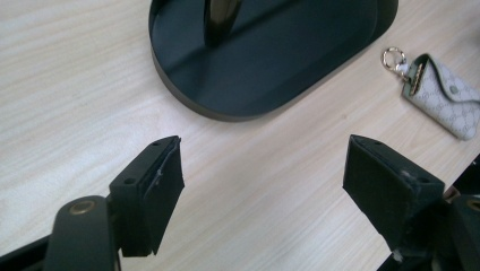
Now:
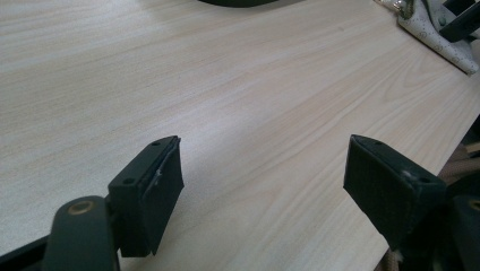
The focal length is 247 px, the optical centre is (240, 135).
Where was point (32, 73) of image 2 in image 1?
hidden
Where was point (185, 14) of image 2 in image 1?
[211, 140]
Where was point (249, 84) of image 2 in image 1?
[259, 197]
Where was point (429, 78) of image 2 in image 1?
[417, 152]
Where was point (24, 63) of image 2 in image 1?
hidden
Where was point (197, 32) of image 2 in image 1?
[221, 156]
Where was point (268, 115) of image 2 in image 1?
[272, 222]
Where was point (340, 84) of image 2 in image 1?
[332, 179]
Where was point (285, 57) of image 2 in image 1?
[290, 163]
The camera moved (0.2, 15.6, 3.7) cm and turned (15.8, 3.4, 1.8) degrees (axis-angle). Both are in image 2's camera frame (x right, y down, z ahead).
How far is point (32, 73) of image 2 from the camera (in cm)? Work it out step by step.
Same point in image 1: hidden, so can't triangulate
Depth by eye: about 12.6 cm
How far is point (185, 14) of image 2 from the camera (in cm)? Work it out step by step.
Same point in image 1: (211, 140)
Lens distortion: small
Without the rotation = (211, 140) rotated by (-15.8, -3.4, -1.8) degrees = (196, 212)
Shift in y = 212 - 14 = 198 px
Pixels from centre = 212 - 135 = 77 px
Depth = (focal length * move down - pixels from centre * move ahead) / shift = (247 * 15.6 - 77 * 3.7) / 198 = (3853.2 - 284.9) / 198 = 3568.3 / 198 = 18.0 cm
